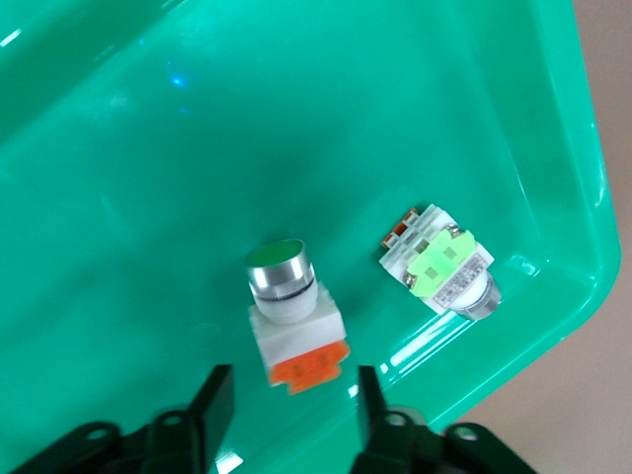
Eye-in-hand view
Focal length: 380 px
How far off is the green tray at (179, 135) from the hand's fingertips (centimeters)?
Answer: 11.2 cm
